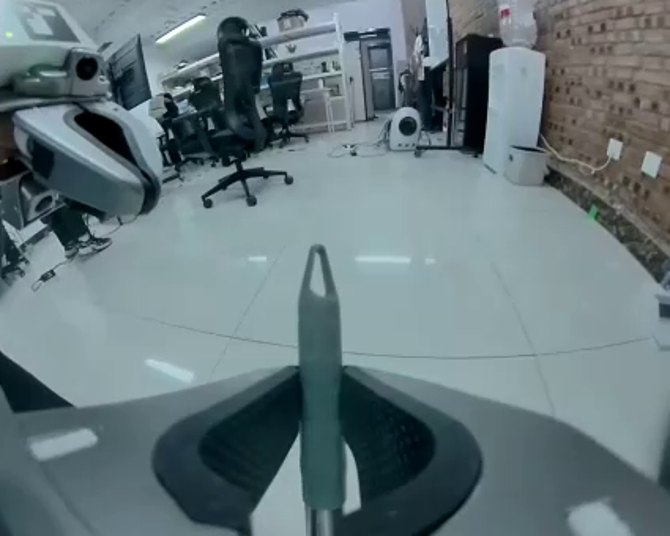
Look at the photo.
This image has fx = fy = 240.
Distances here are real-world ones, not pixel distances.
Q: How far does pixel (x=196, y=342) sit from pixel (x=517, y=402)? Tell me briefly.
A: The distance separating pixel (x=517, y=402) and pixel (x=196, y=342) is roughly 82.8cm.
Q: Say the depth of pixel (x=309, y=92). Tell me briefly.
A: The camera depth at pixel (x=309, y=92) is 336.5cm.
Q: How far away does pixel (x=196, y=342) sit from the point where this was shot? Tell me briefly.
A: Pixel (x=196, y=342) is at a depth of 62.1cm.
